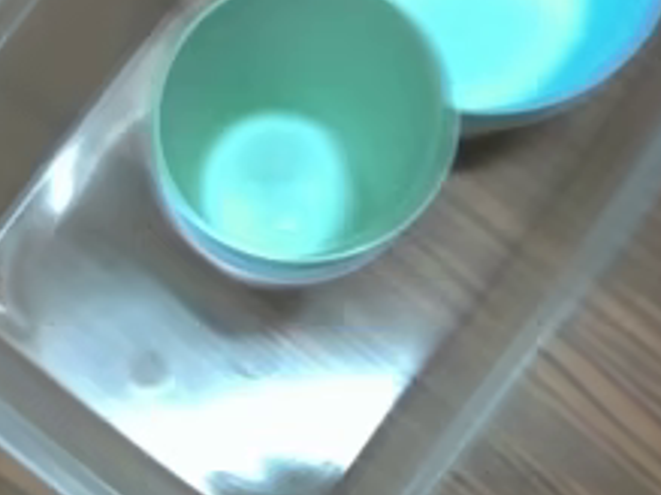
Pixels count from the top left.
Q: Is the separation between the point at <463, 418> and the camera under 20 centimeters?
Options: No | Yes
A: No
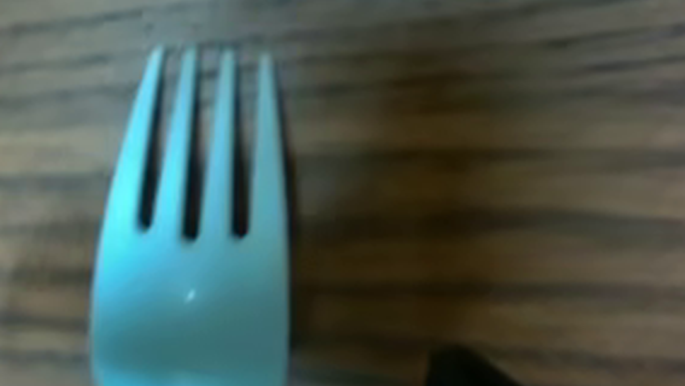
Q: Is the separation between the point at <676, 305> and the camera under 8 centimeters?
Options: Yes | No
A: No
